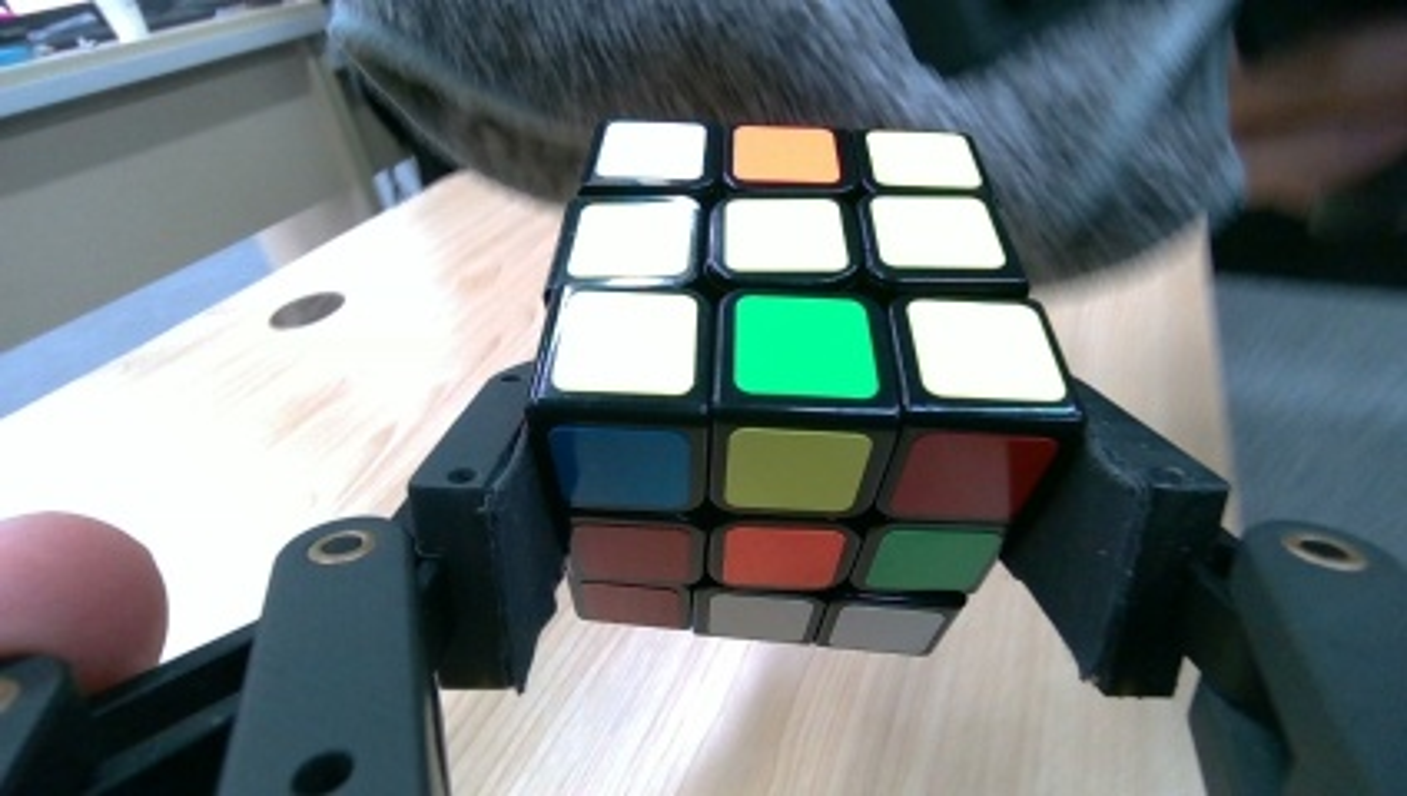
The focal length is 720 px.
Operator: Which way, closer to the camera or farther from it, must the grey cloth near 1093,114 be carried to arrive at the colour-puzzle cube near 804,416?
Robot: closer
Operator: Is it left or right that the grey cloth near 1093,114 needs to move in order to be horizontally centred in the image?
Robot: left
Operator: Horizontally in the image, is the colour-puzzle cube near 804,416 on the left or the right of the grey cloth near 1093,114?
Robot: left
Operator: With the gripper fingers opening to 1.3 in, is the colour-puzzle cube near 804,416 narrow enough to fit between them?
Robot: No
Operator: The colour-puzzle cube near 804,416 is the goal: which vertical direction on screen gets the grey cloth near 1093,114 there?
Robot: down
